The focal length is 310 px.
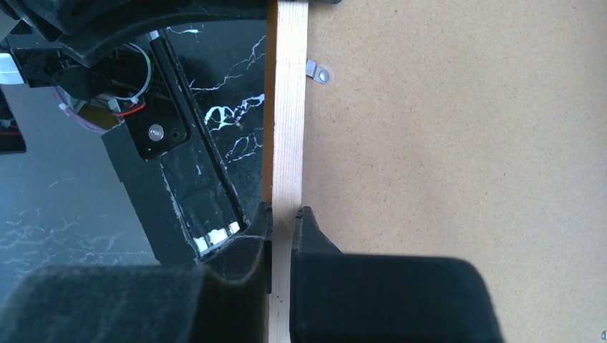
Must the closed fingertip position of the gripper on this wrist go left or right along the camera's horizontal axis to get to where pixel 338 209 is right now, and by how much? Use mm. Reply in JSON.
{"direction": "right", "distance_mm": 28}

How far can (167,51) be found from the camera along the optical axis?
0.364 metres

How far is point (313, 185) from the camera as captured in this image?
17.6 centimetres

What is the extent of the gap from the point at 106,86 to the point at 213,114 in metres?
0.107

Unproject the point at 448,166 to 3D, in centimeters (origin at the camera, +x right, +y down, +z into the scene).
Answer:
(9.3, -0.5, 19.9)

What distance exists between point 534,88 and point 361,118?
135 millimetres

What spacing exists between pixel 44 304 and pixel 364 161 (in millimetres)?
167

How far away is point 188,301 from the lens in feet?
0.107

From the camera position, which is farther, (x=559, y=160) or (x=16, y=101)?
(x=16, y=101)

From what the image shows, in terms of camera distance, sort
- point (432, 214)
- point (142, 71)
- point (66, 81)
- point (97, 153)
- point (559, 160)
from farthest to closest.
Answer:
point (97, 153), point (142, 71), point (66, 81), point (559, 160), point (432, 214)

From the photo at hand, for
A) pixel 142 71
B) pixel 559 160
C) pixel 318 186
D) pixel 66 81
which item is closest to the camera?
pixel 318 186

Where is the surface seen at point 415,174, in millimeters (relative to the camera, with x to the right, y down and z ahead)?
(70, 0, 194)

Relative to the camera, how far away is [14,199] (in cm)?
41.8

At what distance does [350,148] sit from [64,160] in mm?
402

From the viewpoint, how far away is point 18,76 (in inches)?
9.66

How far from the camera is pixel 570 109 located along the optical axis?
0.744 ft

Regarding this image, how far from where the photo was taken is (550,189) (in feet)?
0.749

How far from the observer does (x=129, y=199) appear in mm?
382

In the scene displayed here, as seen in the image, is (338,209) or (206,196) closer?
(338,209)

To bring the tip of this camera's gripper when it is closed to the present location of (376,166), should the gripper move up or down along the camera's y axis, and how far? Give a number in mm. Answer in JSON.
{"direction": "up", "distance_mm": 22}

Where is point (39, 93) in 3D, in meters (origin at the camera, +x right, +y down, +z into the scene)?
(-0.345, -0.105, 0.400)

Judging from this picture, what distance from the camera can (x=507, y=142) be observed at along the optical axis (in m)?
0.210

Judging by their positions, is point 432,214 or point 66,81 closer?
point 432,214

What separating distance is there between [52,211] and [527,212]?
1.741 ft

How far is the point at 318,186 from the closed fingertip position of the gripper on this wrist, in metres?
0.034

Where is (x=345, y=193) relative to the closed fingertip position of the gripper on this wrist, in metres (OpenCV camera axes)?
(0.032, -0.007, 0.034)

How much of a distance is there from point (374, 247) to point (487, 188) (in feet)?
0.297
